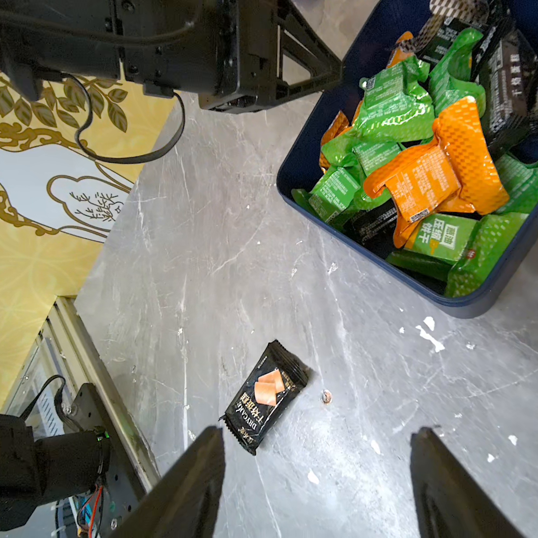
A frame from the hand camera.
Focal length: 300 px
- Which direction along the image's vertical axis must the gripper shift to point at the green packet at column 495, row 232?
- up
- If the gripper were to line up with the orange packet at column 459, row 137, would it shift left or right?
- right
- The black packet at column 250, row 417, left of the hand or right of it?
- left
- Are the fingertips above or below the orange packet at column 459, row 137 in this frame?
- below
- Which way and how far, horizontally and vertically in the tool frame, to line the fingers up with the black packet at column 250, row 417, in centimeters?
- 5.5 centimeters left and 14.0 centimeters down
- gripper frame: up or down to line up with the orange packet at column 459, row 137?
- up
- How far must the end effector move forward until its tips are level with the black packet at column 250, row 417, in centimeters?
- 12.2 centimeters
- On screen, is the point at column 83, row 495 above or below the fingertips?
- below
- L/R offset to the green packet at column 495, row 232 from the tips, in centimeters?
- 11.9 centimeters right
